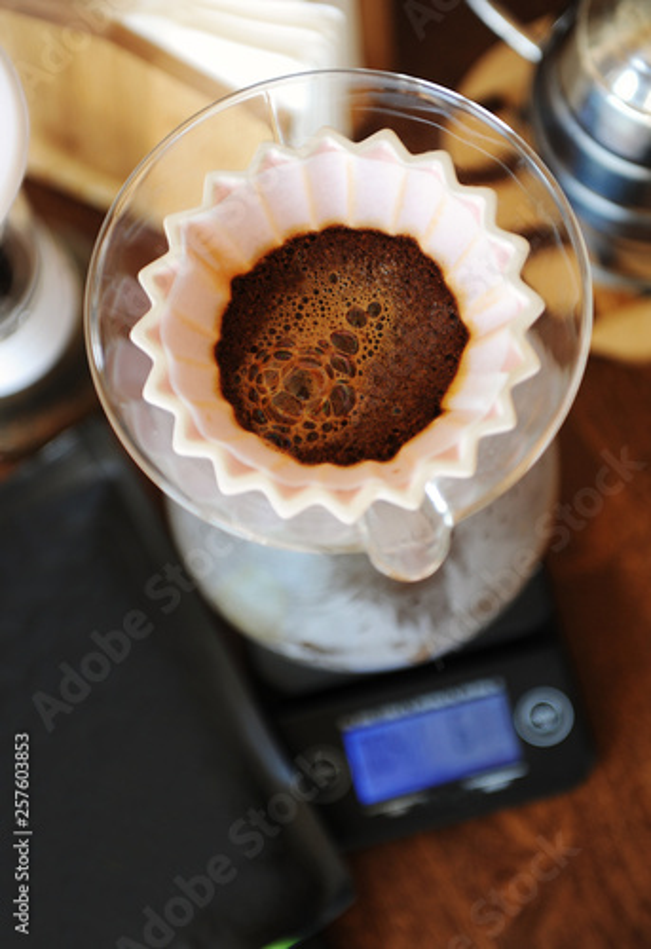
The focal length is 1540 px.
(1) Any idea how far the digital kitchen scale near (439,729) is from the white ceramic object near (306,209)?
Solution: about 226mm
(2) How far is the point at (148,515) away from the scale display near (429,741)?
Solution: about 139mm
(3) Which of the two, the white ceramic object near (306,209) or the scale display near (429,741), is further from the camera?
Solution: the scale display
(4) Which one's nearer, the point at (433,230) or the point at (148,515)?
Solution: the point at (433,230)
